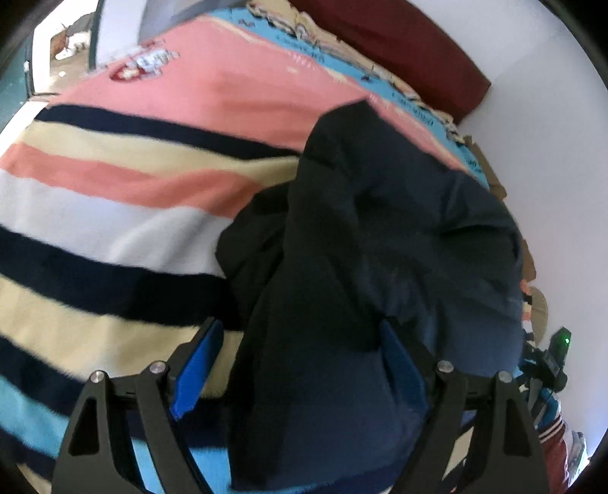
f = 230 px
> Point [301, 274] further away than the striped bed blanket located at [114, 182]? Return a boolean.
False
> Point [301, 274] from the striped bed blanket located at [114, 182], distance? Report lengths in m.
Looks like 0.174 metres.
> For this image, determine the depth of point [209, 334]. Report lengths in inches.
3.9 inches.
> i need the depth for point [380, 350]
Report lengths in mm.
About 106 millimetres from the camera.
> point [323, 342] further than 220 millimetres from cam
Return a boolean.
False
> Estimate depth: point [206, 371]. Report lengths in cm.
I'd say 8.8 centimetres.
